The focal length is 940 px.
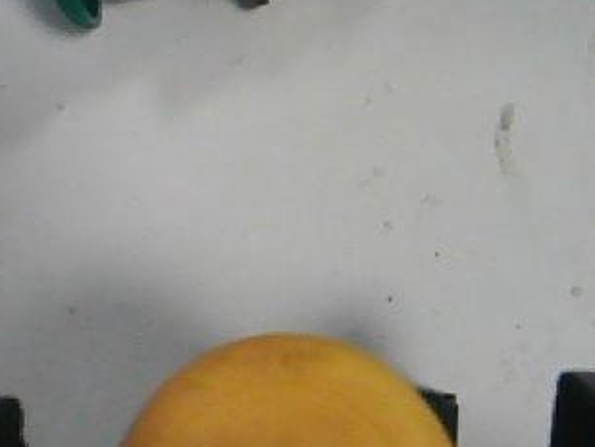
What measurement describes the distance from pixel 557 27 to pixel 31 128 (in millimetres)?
113

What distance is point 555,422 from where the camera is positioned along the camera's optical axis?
0.10 m

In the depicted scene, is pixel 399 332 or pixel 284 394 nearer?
pixel 284 394

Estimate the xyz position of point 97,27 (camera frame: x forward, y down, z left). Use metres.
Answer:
(0.205, -0.043, 0.044)

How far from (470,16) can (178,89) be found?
64 mm

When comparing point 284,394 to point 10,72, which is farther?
point 10,72

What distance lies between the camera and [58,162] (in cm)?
20.2

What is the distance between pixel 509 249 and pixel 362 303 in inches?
1.20

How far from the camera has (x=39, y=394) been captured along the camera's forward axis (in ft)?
0.64

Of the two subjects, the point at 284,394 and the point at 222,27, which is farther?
the point at 222,27

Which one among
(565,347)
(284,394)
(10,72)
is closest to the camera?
(284,394)

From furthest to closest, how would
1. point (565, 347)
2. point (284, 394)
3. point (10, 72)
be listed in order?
point (10, 72), point (565, 347), point (284, 394)

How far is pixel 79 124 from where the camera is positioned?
0.20 m

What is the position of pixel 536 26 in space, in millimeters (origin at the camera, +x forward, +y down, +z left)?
(191, -40, -49)

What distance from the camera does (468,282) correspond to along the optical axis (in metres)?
0.19

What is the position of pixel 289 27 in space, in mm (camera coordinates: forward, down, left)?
(199, -42, 2)

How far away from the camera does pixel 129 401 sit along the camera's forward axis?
19.3 cm

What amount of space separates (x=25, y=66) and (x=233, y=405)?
0.12 meters

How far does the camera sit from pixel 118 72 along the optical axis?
20.3 cm

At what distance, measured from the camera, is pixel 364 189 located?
19.1cm

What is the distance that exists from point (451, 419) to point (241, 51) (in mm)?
86

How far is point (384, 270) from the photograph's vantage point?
7.42 inches

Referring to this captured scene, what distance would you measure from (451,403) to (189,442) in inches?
2.92
